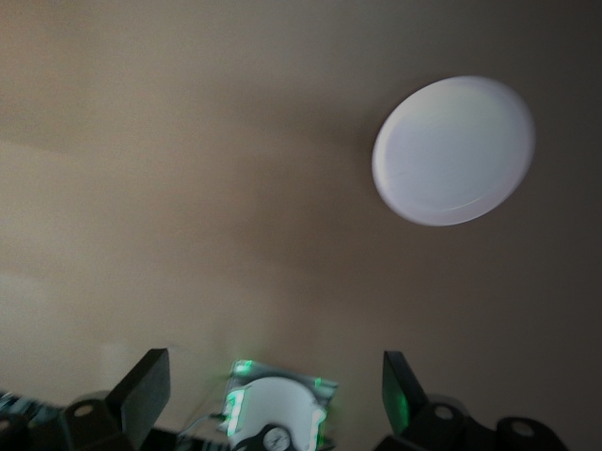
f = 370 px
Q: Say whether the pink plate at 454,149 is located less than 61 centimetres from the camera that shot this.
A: yes
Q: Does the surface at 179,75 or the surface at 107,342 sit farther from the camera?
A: the surface at 107,342
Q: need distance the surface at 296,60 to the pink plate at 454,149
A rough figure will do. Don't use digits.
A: twenty-two centimetres
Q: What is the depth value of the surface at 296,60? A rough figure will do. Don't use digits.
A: forty-three centimetres
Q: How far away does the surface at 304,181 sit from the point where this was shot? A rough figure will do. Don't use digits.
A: forty-nine centimetres
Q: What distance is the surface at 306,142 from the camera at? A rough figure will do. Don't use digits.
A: forty-seven centimetres
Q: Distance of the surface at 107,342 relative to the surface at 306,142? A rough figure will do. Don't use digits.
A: fifty-two centimetres
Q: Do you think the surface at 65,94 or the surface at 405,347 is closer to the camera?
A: the surface at 65,94
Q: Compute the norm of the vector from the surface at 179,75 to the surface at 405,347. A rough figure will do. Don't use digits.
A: fifty-three centimetres
